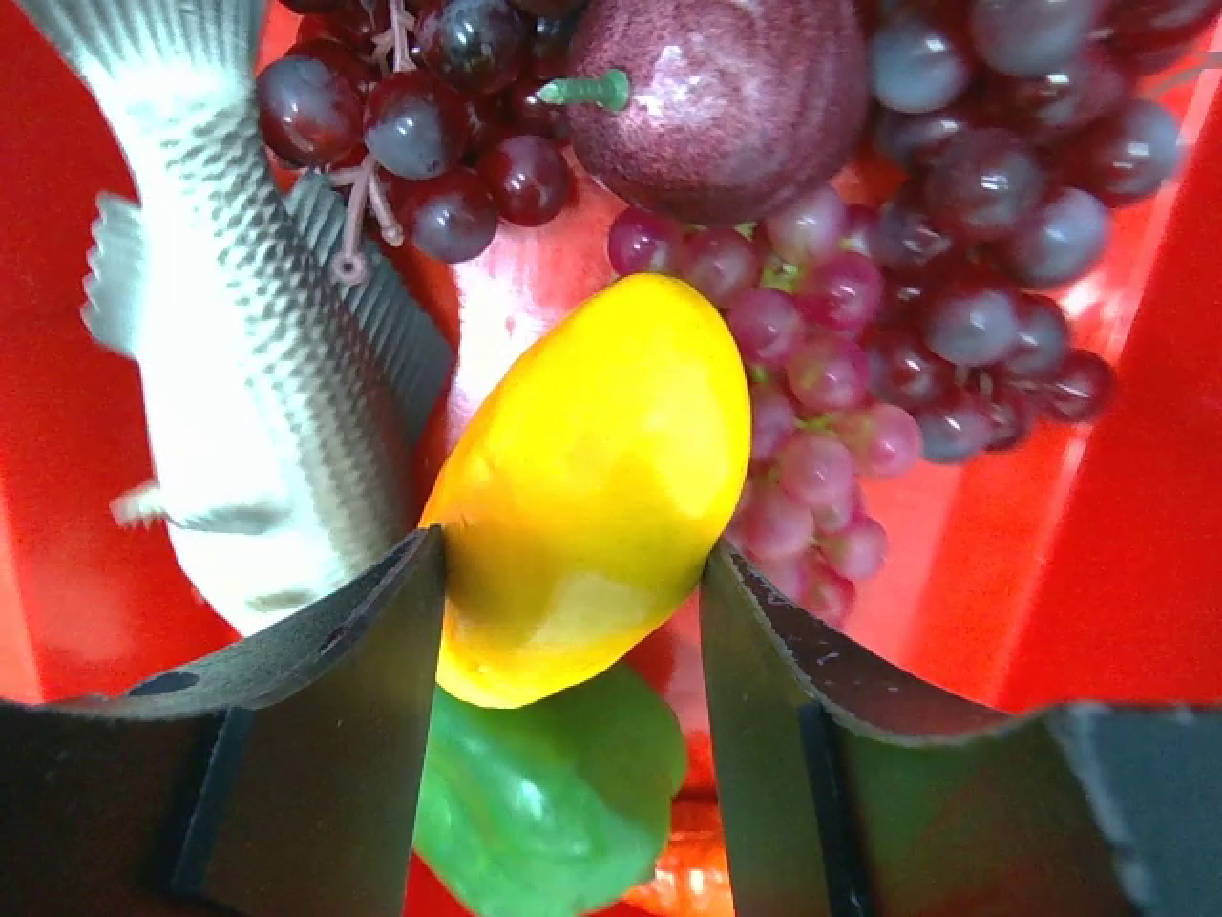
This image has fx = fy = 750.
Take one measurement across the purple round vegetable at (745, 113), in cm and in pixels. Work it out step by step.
Actual size ≈ 5.4 cm
Opposite edges: (566, 113), (863, 113)
Size in pixels = 863 - 566 = 297 px
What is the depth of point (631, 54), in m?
0.122
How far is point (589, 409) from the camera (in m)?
0.121
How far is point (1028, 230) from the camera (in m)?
0.144
